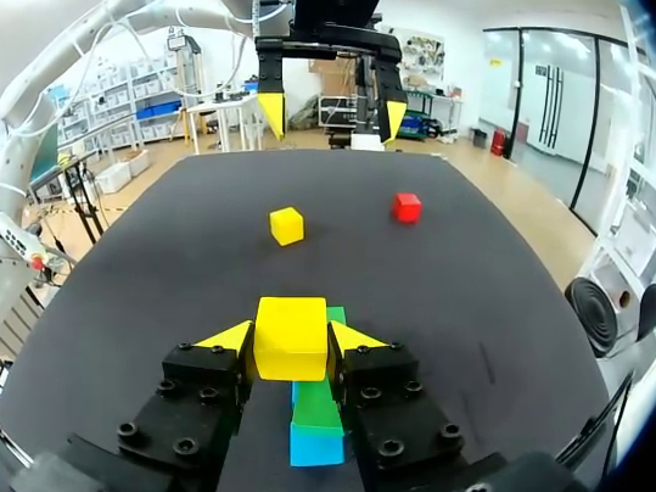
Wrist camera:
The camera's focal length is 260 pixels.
Which direction, left or right as seen in the image, should the yellow cube at pixel (287, 227) be nudged to get it farther from the red cube at pixel (407, 208)? Left.
To widen the gap between the yellow cube at pixel (287, 227) and the red cube at pixel (407, 208) by moving only the yellow cube at pixel (287, 227), should it be shoved left or right in the image? Left.
